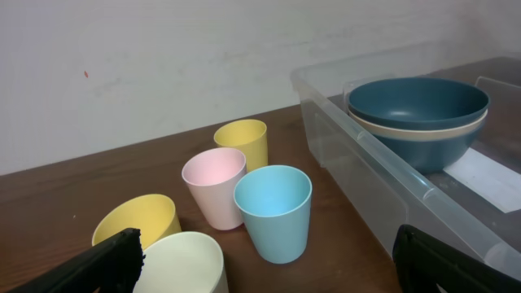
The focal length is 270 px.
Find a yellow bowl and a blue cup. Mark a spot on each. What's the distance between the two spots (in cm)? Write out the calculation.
Yellow bowl: at (147, 214), depth: about 28.1 cm
Blue cup: at (272, 196), depth: about 29.9 cm
Offset across the image: about 13.4 cm
Depth offset = 29.9 - 28.1 = 1.8 cm
Distance = sqrt(offset across the image^2 + depth offset^2) = sqrt(13.4^2 + 1.8^2) = 13.5 cm
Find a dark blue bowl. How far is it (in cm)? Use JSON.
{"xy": [413, 102], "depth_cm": 40.4}
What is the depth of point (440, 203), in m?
0.147
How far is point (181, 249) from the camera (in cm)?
22.9
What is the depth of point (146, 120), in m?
0.563
